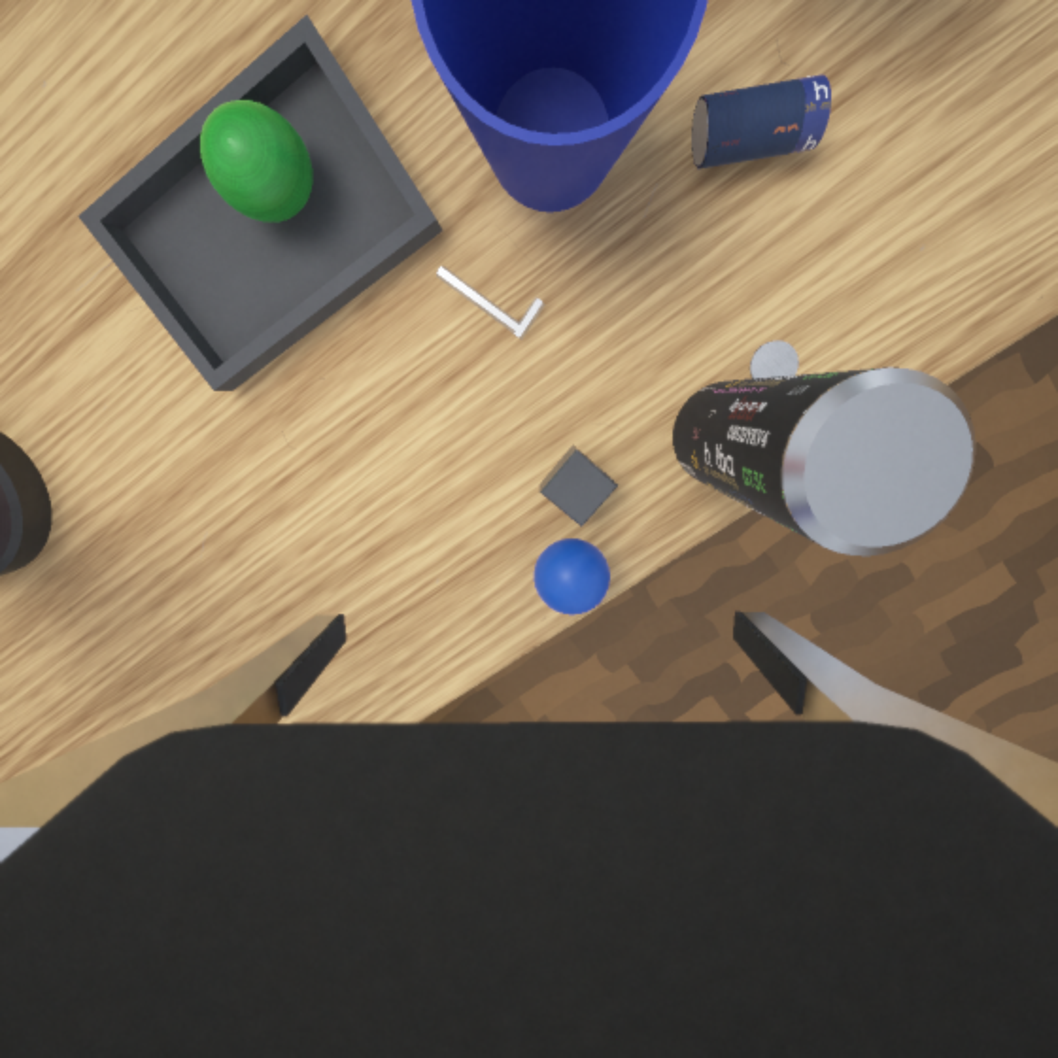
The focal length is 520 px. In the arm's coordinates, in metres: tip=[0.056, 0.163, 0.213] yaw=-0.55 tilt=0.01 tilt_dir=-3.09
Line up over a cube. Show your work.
Cube: at (577, 486)
Going straight down, the gripper lands at: (538, 498)
Gap right in the picture ≈ 0.019 m
Gap up in the picture ≈ 0.011 m
Picture right, in the arm's axes = (cos(yaw), sin(yaw)) = (cos(-0.55), sin(-0.55)) = (0.853, -0.523)
Picture up, in the arm's axes = (-sin(yaw), cos(yaw)) = (0.523, 0.853)
Move = gap right × picture right + gap up × picture up = 0.019 × (0.853, -0.523) + 0.011 × (0.523, 0.853) = (0.022, -0.001) m
Goal = tip + move = (0.056, 0.163) + (0.022, -0.001) = (0.078, 0.162) m
Length of the move = √(0.022² + (-0.001)²) = 0.022 m
Lined up to begin with (within 0.02 m)? 0.022 ≥ 0.02, so no
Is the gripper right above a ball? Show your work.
Ball: at (571, 577)
Going straight down, the gripper lands at: (538, 498)
Gap right in the picture ≈ 0.016 m
Gap up in the picture ≈ -0.031 m
Picture right, in the arm's axes = (cos(yaw), sin(yaw)) = (cos(-0.55), sin(-0.55)) = (0.853, -0.523)
Picture up, in the arm's axes = (-sin(yaw), cos(yaw)) = (0.523, 0.853)
Move = gap right × picture right + gap up × picture up = 0.016 × (0.853, -0.523) + (-0.031) × (0.523, 0.853) = (-0.003, -0.035) m
Goal = tip + move = (0.056, 0.163) + (-0.003, -0.035) = (0.053, 0.128) m
Length of the move = √((-0.003)² + (-0.035)²) = 0.035 m
Lined up (within 0.02 m)? 0.035 ≥ 0.02, so no
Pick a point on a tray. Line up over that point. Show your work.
Tray: at (252, 263)
Going straight down, the gripper lands at: (538, 498)
Gap right in the picture ≈ -0.139 m
Gap up in the picture ≈ 0.118 m
Picture right, in the arm's axes = (cos(yaw), sin(yaw)) = (cos(-0.55), sin(-0.55)) = (0.853, -0.523)
Picture up, in the arm's axes = (-sin(yaw), cos(yaw)) = (0.523, 0.853)
Move = gap right × picture right + gap up × picture up = -0.139 × (0.853, -0.523) + 0.118 × (0.523, 0.853) = (-0.057, 0.173) m
Goal = tip + move = (0.056, 0.163) + (-0.057, 0.173) = (-0.001, 0.336) m
Length of the move = √((-0.057)² + 0.173²) = 0.182 m
Lined up to begin with (within 0.02 m)? 0.182 ≥ 0.02, so no
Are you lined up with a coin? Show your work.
Coin: at (773, 359)
Going straight down, the gripper lands at: (538, 498)
Gap right in the picture ≈ 0.118 m
Gap up in the picture ≈ 0.070 m
Picture right, in the arm's axes = (cos(yaw), sin(yaw)) = (cos(-0.55), sin(-0.55)) = (0.853, -0.523)
Picture up, in the arm's axes = (-sin(yaw), cos(yaw)) = (0.523, 0.853)
Move = gap right × picture right + gap up × picture up = 0.118 × (0.853, -0.523) + 0.070 × (0.523, 0.853) = (0.137, -0.002) m
Goal = tip + move = (0.056, 0.163) + (0.137, -0.002) = (0.193, 0.161) m
Length of the move = √(0.137² + (-0.002)²) = 0.137 m
Lined up (within 0.02 m)? 0.137 ≥ 0.02, so no
